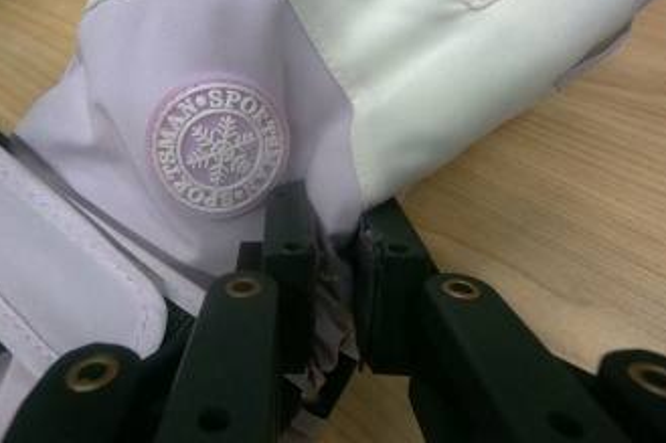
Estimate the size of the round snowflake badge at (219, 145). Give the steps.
Physical size ≈ 2.7 cm
Edges: (171, 98), (265, 190)
Size in pixels = √((265 − 171)² + (190 − 98)²) = 132 px
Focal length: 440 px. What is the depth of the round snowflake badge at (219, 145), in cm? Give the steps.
Depth = focal length × physical size ÷ size in pixels = 440 × 2.7 ÷ 132 = 9.0 cm
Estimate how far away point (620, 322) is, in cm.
12.5
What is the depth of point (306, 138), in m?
0.093
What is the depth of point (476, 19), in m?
0.081
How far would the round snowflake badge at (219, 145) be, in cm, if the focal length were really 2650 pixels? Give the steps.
Depth = focal length × physical size ÷ size in pixels = 2650 × 2.7 ÷ 132 = 54.2 cm
